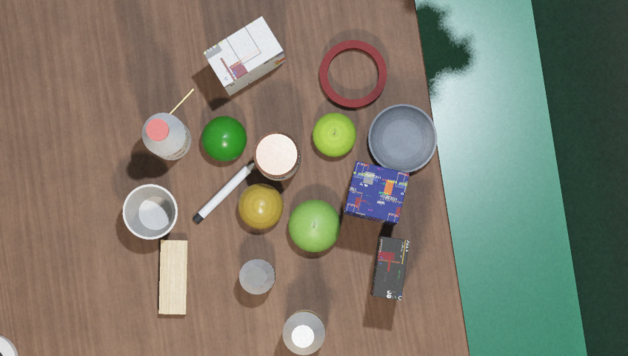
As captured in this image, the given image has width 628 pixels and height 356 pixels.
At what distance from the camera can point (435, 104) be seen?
362.0 centimetres

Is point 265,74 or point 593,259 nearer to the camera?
point 265,74

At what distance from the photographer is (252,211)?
9.110ft

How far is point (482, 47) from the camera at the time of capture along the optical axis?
3624 mm

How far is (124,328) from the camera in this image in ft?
9.300

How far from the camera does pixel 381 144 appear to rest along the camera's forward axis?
9.307ft

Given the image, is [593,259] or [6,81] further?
[593,259]

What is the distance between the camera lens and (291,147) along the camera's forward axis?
8.930ft

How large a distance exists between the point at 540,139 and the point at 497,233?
0.642 feet

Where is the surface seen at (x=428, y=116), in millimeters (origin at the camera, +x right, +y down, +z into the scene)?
(168, -91, 2816)

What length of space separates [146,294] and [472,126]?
39.03 inches

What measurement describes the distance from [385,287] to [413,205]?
21.0 cm

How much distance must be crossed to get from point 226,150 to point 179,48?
0.597 feet

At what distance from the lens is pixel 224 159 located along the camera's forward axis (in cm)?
280.0

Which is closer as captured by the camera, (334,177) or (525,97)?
(334,177)

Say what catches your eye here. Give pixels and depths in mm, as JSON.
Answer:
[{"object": "box", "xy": [376, 193], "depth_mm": 2640}, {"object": "can", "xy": [277, 156], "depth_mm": 2721}]

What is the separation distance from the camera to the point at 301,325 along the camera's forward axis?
260.2 centimetres

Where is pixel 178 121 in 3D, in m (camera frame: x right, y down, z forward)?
(-0.190, -0.080, 2.705)
